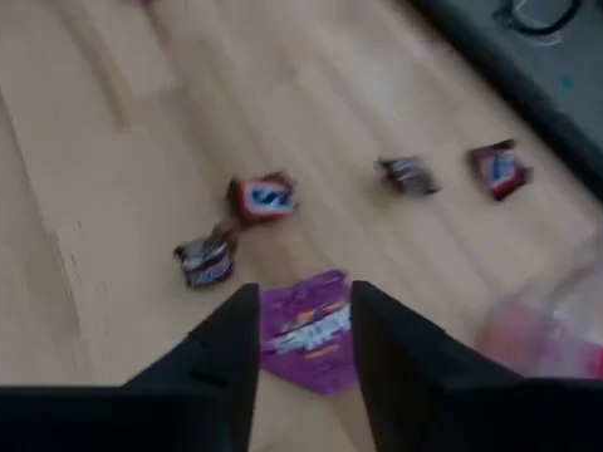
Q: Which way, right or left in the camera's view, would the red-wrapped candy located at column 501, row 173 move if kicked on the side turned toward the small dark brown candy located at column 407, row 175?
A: right
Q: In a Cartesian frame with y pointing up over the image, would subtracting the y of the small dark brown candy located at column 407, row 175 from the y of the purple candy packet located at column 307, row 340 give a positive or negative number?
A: negative
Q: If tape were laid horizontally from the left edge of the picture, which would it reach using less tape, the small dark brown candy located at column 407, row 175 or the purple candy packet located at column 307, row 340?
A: the purple candy packet
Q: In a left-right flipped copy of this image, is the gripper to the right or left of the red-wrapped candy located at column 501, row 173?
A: right
